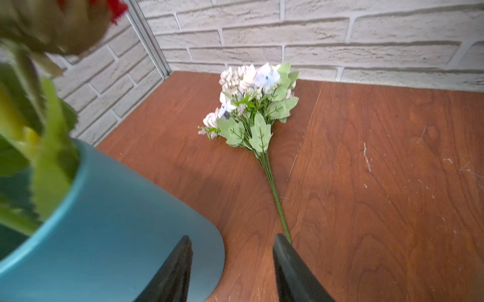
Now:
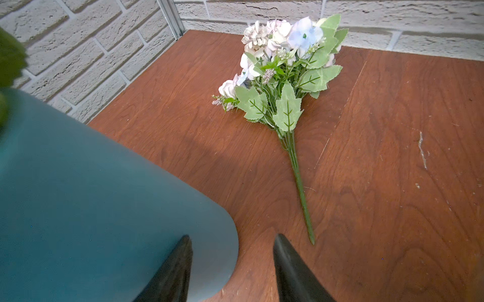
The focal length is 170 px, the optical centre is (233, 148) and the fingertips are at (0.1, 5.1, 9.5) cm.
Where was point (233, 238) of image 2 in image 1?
[220, 250]
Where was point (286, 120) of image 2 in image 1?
[260, 142]
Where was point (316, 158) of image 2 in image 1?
[288, 172]
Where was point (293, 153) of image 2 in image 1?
[268, 169]
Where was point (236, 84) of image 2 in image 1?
[217, 116]
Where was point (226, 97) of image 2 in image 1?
[210, 127]
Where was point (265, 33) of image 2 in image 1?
[237, 76]
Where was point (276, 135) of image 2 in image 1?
[254, 155]
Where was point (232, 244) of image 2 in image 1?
[220, 255]
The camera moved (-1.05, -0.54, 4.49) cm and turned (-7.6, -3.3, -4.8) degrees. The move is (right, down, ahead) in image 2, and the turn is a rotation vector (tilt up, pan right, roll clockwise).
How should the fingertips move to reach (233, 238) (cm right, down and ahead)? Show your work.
Match in image 1: (220, 250)
Lens distortion: small, but non-square pixels can throw off triangulation
Depth by eye: about 18.6 cm
Right of the camera: about 0.0 cm
Down from the camera: about 9.3 cm
From the fingertips = (right, down, depth) - fingertips = (0.0, 9.3, 18.6) - (0.1, 5.1, 9.5) = (-0.1, 4.2, 9.1) cm
Between the fingers? no
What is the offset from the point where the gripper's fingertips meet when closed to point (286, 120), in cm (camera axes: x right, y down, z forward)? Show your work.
Match in image 1: (260, 142)
Lens distortion: small
Without the rotation = (260, 142) rotated by (7.6, 3.3, 4.8) degrees = (272, 122)
Disparity in x = 272 - 286 = -14 px
Pixels from centre = 272 - 233 = 39 px
Depth = (focal length * move right - pixels from centre * move ahead) / disparity = (170 * (-1.05) - 39 * 4.49) / (-14) = (-178.5 - 175.11) / (-14) = -353.61 / (-14) = 25.3 cm
Right of the camera: about 7.9 cm
Down from the camera: about -3.9 cm
From the fingertips = (right, down, depth) - fingertips = (7.9, -3.9, 25.3) - (0.1, 5.1, 9.5) = (7.8, -9.0, 15.8) cm
Between the fingers? no
